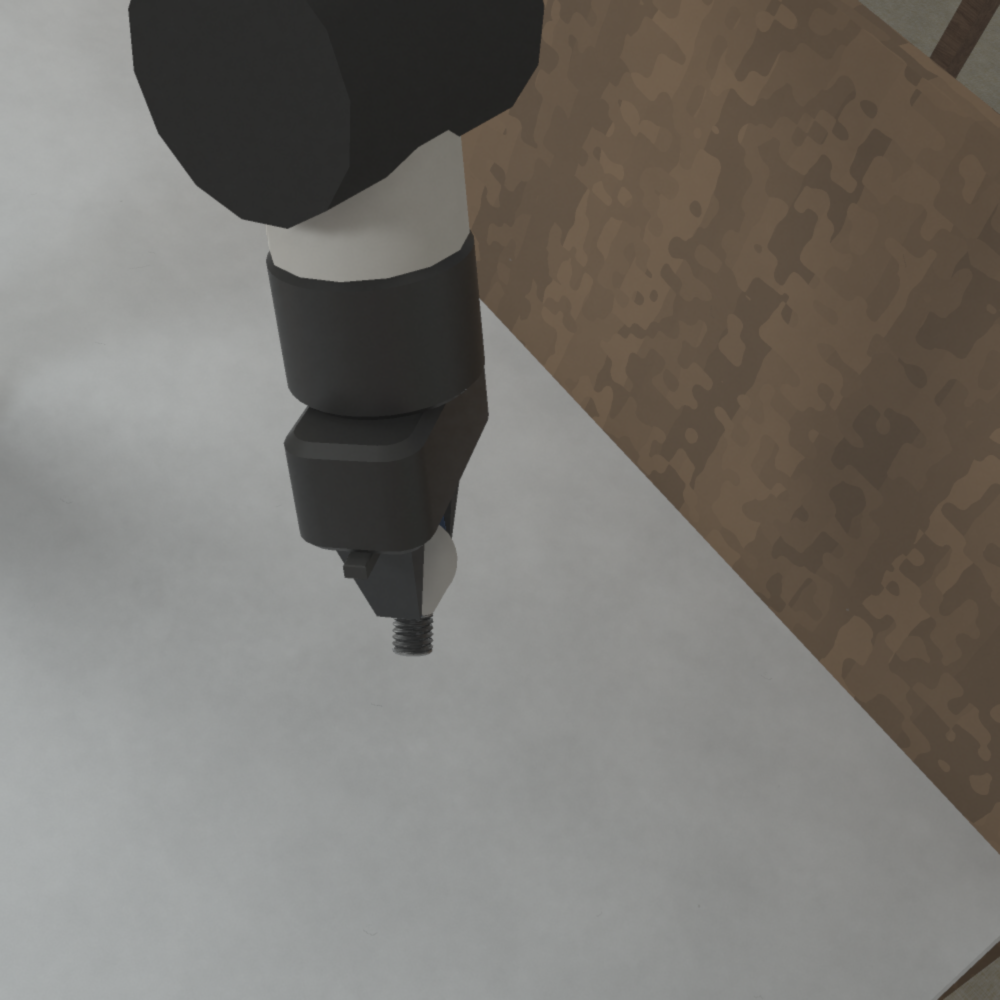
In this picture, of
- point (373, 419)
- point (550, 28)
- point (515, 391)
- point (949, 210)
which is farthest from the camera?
point (515, 391)

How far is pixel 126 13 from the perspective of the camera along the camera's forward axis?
45.08 inches

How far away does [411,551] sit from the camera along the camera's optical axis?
50.9cm

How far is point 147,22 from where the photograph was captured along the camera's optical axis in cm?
44.1

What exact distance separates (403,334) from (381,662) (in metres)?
0.364

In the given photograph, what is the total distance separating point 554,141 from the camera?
3.025ft

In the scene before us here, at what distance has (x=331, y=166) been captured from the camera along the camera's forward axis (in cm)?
42.5

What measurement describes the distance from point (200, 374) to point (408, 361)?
0.459 metres

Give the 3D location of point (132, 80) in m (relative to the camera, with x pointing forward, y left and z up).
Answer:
(1.092, 0.281, 0.321)

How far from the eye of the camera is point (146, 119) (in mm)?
1066

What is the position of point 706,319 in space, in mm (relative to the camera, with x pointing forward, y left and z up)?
(874, -127, 111)

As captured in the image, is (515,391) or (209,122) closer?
(209,122)

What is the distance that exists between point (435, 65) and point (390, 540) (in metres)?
0.162

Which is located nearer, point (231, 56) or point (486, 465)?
point (231, 56)

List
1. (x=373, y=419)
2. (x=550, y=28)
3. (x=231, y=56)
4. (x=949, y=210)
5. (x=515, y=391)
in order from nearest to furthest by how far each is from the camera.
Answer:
(x=231, y=56) → (x=373, y=419) → (x=949, y=210) → (x=550, y=28) → (x=515, y=391)

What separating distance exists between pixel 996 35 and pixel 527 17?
3.439 metres

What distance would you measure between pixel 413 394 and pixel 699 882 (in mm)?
399

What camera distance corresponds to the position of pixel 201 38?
0.430 m

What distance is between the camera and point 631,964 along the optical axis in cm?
73.5

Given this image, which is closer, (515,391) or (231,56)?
(231,56)

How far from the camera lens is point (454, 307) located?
0.490 meters

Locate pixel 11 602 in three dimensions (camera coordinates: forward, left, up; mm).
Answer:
(773, 264, -56)

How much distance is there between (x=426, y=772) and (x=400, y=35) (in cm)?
45.5
